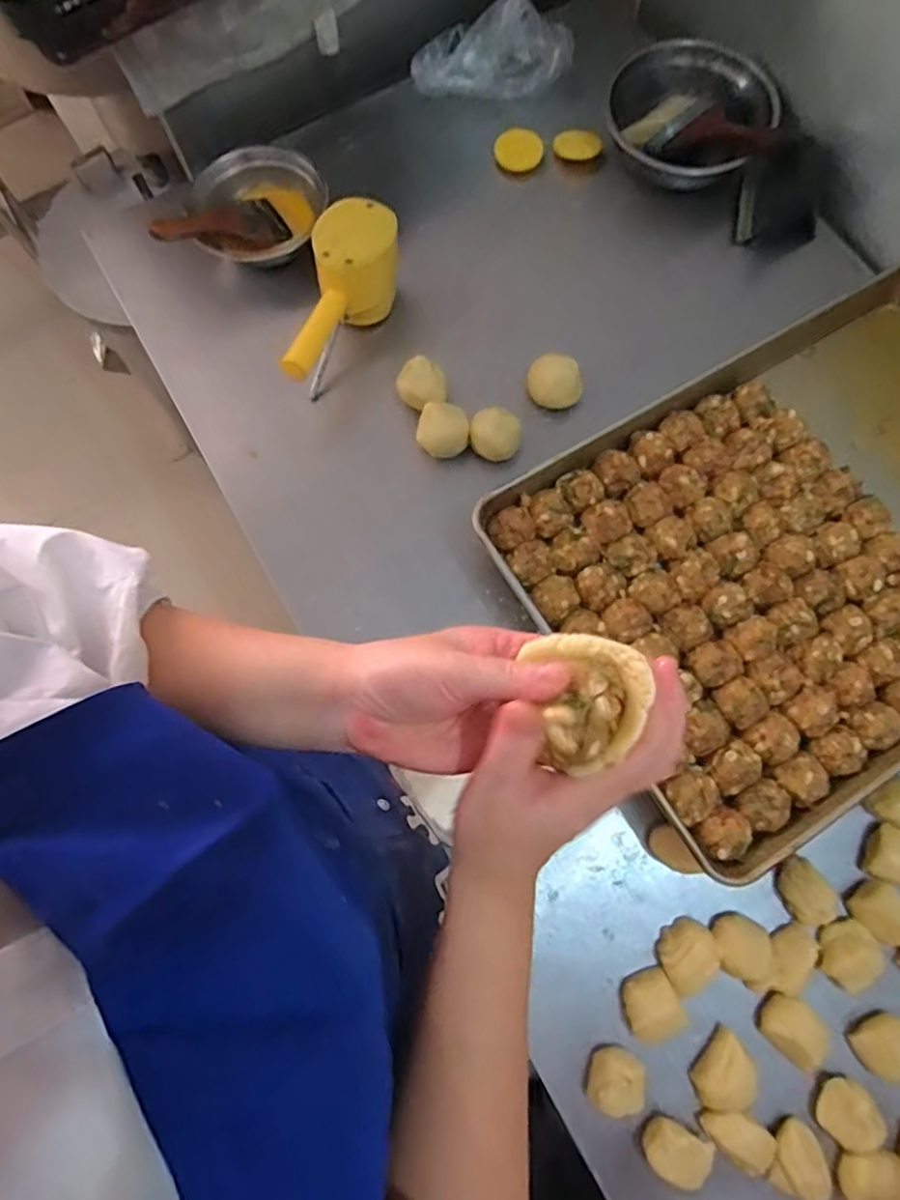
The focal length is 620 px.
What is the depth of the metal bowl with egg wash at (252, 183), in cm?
75.5
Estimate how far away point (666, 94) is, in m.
0.73
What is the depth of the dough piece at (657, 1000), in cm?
53.1
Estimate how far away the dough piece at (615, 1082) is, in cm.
52.3
